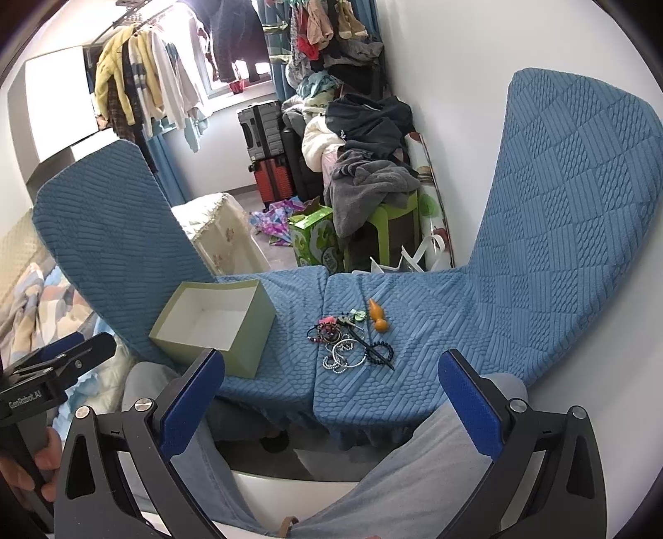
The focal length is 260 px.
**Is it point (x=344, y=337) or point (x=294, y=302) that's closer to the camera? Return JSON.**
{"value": "point (x=344, y=337)"}

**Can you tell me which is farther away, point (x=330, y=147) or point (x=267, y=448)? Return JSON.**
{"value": "point (x=330, y=147)"}

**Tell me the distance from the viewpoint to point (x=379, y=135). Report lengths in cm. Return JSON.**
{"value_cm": 88.9}

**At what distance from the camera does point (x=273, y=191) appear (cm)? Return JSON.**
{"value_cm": 175.0}

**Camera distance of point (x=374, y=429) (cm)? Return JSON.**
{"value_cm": 39.9}

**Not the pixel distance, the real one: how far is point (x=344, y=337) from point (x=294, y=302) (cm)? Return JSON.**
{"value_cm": 16.0}

